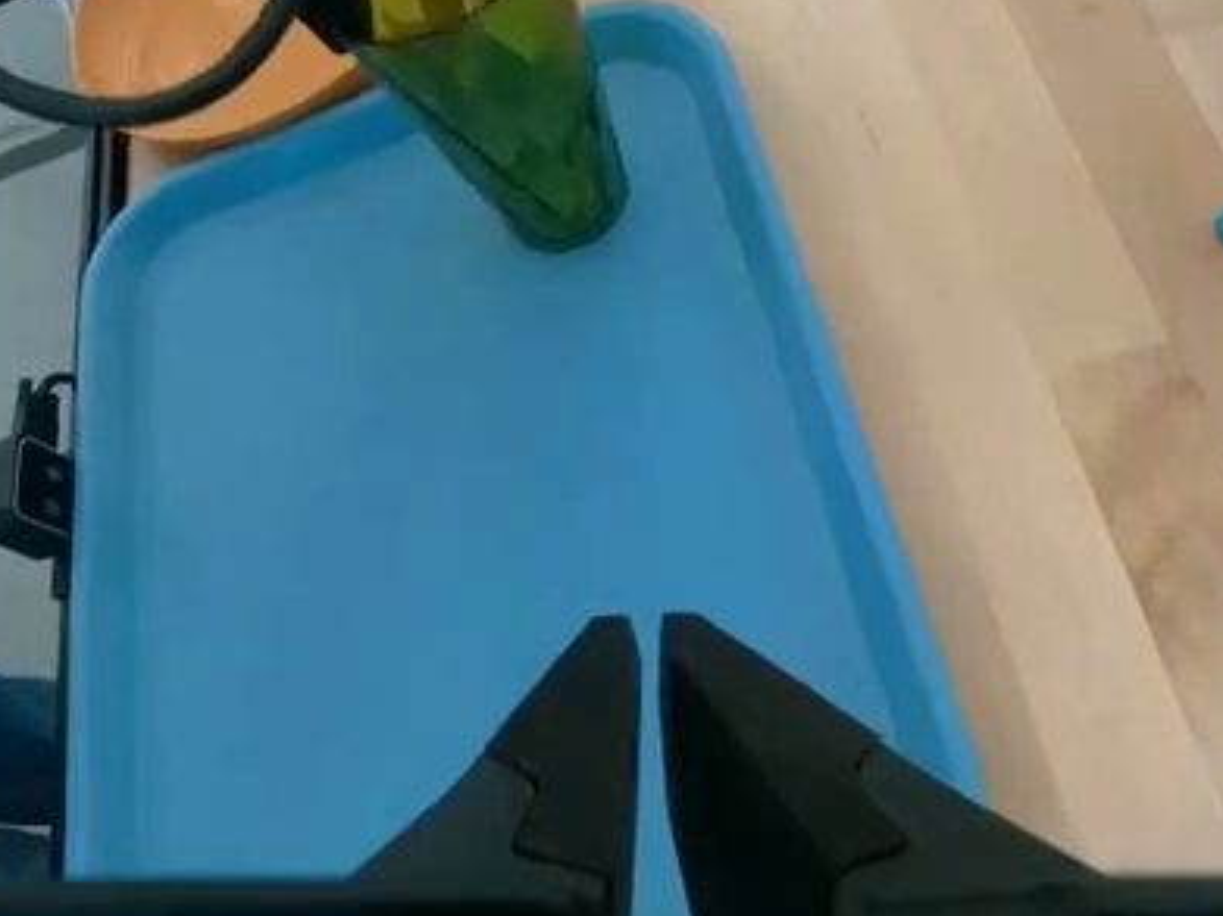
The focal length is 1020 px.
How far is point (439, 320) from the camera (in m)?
0.491
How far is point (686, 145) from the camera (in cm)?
48.4
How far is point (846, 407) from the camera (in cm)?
39.0
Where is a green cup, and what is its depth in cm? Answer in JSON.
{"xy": [480, 54], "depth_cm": 37.0}
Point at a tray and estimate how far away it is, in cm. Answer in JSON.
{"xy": [451, 442], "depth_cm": 46.3}
